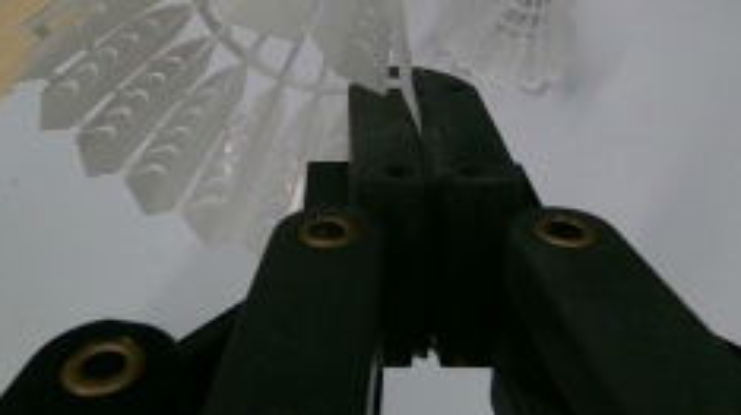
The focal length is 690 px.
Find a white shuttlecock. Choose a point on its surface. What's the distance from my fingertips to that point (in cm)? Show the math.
Where the fingertips would meet: at (423, 166), depth ~ 11.2 cm
White shuttlecock: at (501, 23), depth ~ 33.7 cm
Ahead = object depth - fingertip depth = 33.7 - 11.2 = 22.5 cm
Right of the fingertips ~ 6.0 cm
Down from the fingertips ~ -5.6 cm
Straight-line distance = sqrt(ahead**2 + right**2 + down**2) = sqrt(22.5**2 + 6.0**2 + (-5.6)**2) = 24.0 cm
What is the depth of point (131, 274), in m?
0.296
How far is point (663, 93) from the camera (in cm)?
30.3
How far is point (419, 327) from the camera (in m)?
0.086
